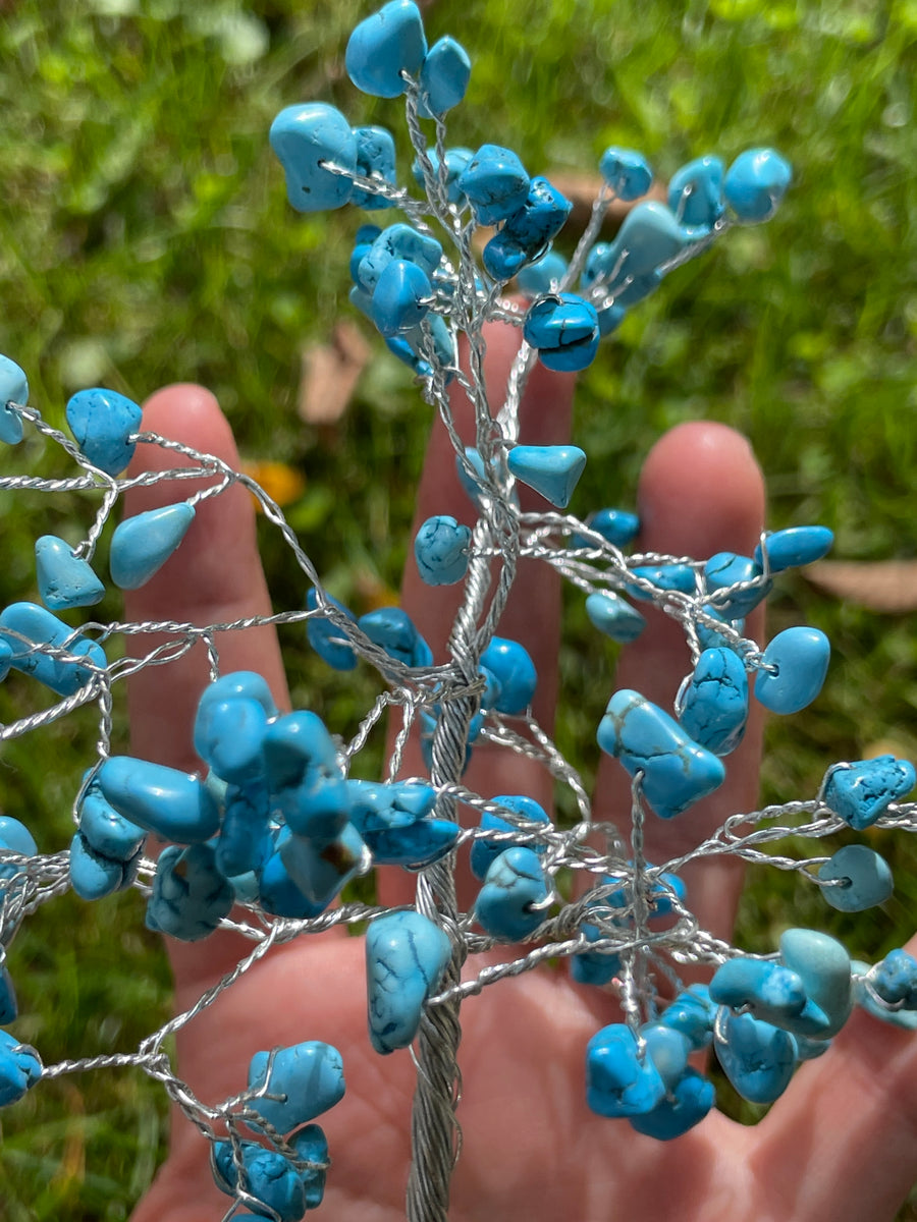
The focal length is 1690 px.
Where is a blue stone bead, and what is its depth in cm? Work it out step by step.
Position in the image: (401, 976)
Edge pixels: (384, 1053), (415, 911)
Size in pixels = sqrt((415 - 384)**2 + (1053 - 911)**2) = 145 px
Actual size ~ 1.6 cm
Depth = focal length * actual size / size in pixels = 1690 * 1.6 / 145 = 18.6 cm
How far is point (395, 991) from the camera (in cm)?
17.9
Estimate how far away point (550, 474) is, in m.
0.19
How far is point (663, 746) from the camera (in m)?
0.18
